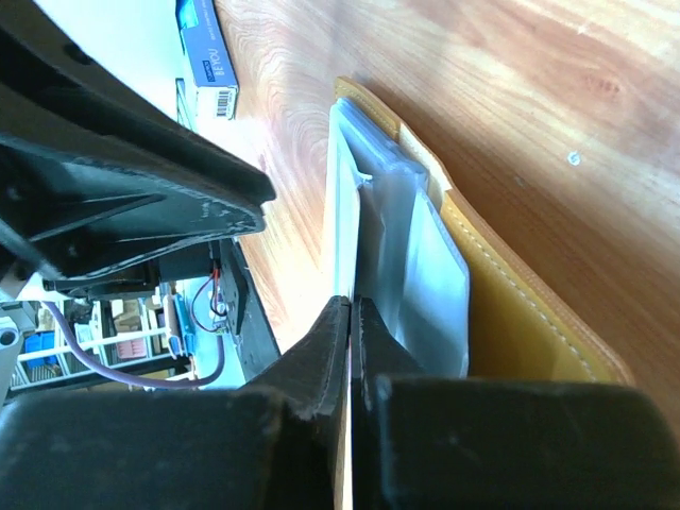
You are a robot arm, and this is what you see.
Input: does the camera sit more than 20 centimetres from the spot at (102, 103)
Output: no
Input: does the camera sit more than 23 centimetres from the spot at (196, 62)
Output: yes
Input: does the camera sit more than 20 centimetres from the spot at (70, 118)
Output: no
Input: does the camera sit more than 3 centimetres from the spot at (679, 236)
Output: yes
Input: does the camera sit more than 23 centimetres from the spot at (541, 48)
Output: no
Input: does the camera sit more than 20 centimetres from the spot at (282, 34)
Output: yes
